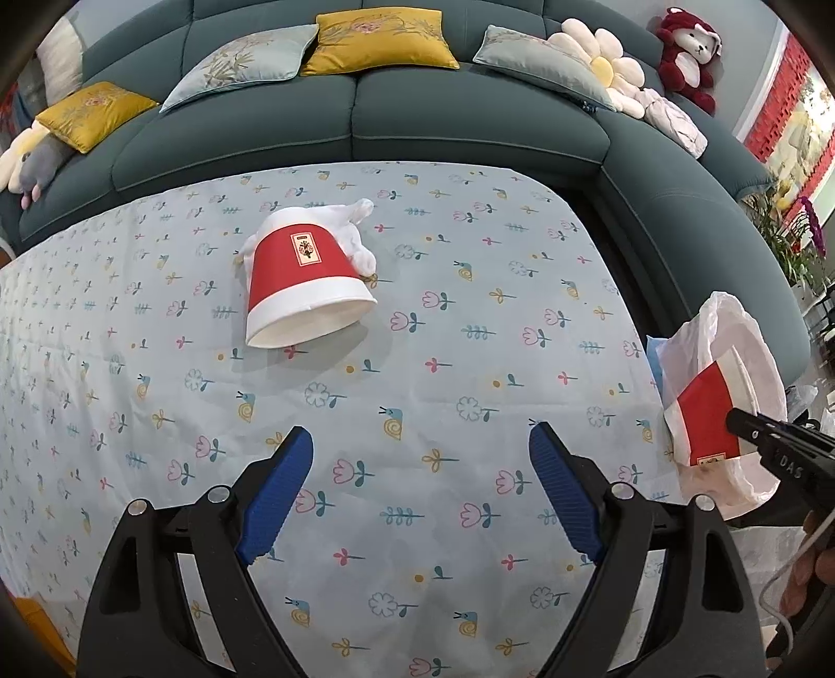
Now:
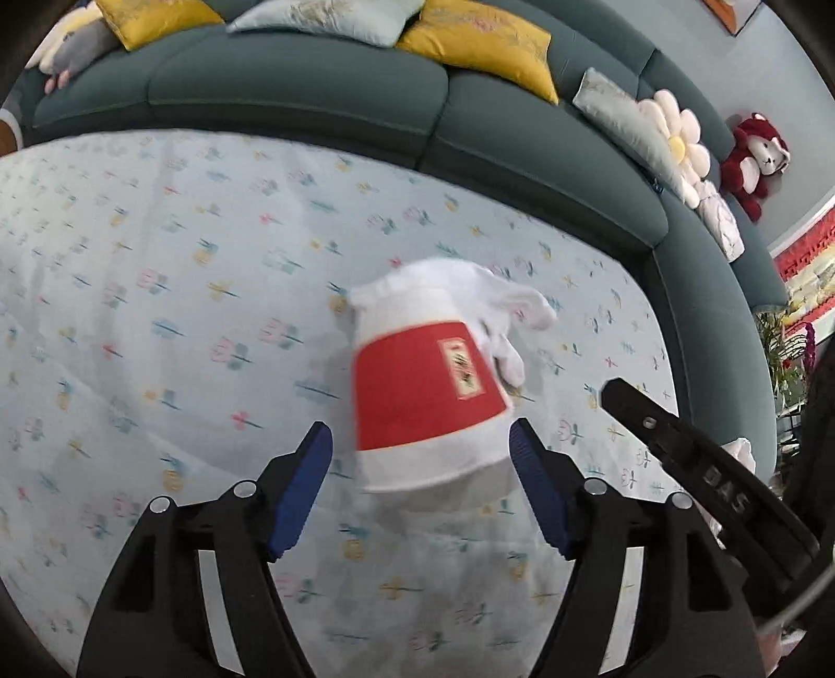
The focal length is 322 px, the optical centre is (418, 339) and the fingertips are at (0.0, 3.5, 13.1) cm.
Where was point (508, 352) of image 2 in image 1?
[358, 251]
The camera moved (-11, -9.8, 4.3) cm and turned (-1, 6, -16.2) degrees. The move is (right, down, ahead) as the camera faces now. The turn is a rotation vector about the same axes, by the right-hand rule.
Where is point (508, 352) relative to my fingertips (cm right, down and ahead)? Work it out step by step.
Match in image 1: (358, 251)
Lens distortion: small
Corrected for the turn = (358, 251) rotated by (1, -6, 16.2) degrees = (351, 225)
Shift in x = 351 - 508 = -157 px
Pixels from centre = 351 - 418 = -67 px
Depth = (focal length * move right - pixels from centre * move ahead) / shift = (322 * (-11) - (-67) * 4.3) / (-157) = (-3542 - (-288.1)) / (-157) = -3253.9 / (-157) = 20.7 cm
Right of the camera = (x - centre x) * depth / focal length = (508 - 418) * 20.7 / 322 = 5.8 cm
Down from the camera = (y - centre y) * depth / focal length = (352 - 339) * 20.7 / 322 = 0.8 cm
Offset = (right, down, depth) - fingertips = (5.8, 0.8, 20.7) - (0.0, 3.5, 13.1) = (5.8, -2.7, 7.6) cm
Between the fingers? no
